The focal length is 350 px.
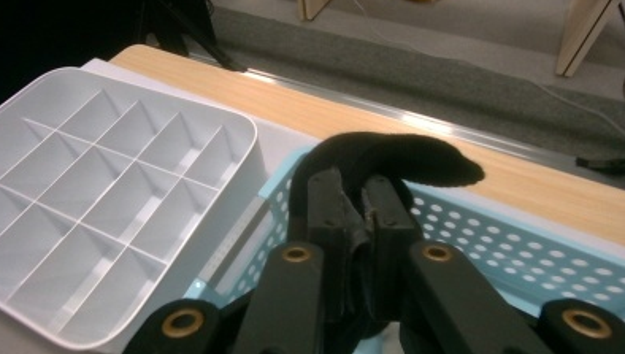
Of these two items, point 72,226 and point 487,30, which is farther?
point 487,30

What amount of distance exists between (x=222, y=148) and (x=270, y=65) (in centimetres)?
130.5

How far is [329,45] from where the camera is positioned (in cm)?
164.1

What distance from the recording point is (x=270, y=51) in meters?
1.653

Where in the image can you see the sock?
[406,159]

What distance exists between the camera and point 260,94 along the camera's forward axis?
1.667 feet

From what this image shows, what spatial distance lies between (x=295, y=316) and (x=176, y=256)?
9.32 inches

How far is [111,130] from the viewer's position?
1.289 ft

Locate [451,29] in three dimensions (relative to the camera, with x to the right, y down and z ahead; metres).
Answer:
(0.669, -0.711, 1.648)

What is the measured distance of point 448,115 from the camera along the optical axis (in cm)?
135.5

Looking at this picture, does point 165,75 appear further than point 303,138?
Yes

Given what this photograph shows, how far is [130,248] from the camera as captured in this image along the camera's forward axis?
30.0cm

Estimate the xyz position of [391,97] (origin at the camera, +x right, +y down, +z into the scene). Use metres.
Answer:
(0.326, -0.329, 1.426)

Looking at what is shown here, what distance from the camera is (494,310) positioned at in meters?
0.055

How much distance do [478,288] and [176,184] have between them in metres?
0.319

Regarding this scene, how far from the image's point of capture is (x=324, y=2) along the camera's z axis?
1820 mm

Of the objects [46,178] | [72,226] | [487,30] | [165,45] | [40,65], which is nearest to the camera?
[72,226]

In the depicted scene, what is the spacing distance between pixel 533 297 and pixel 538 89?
1400 mm
